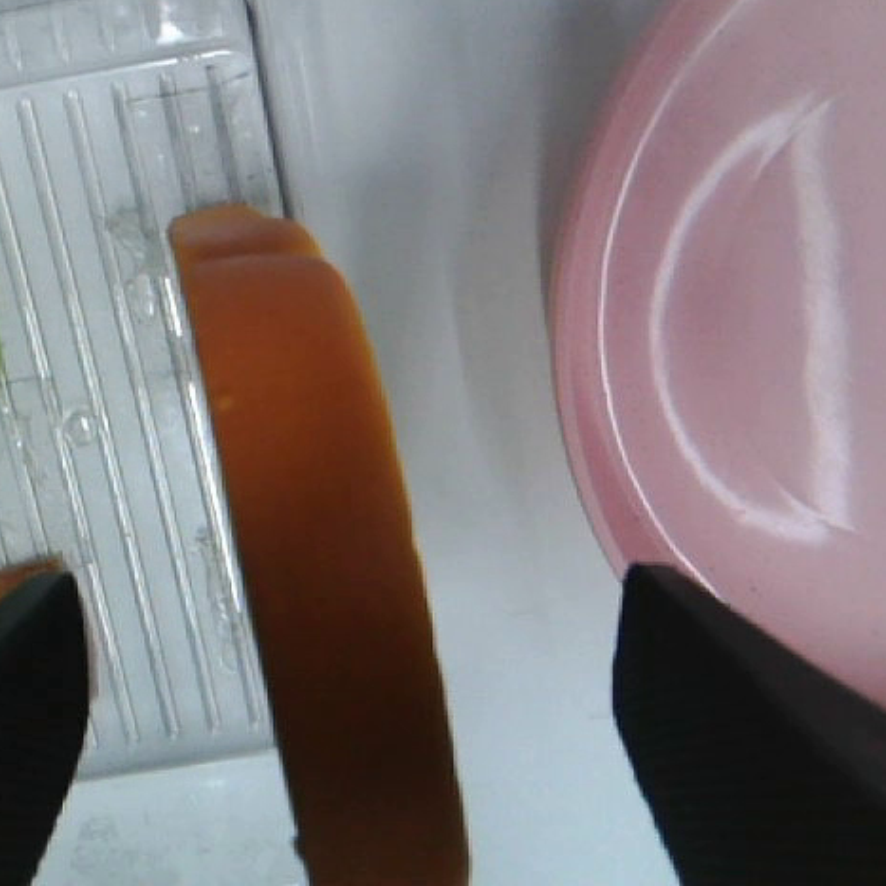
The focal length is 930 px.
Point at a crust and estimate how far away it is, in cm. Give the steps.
Pixel: (334, 602)
Edge pixels: (242, 567), (413, 531)
Span in pixels = √((413 − 242)² + (567 − 531)²) = 175 px
Physical span ≈ 1.8 cm
Depth = focal length × physical span / span in pixels = 930 × 1.8 / 175 = 9.6 cm
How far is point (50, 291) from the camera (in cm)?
22.5
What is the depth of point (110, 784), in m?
0.25
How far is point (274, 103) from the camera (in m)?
0.22
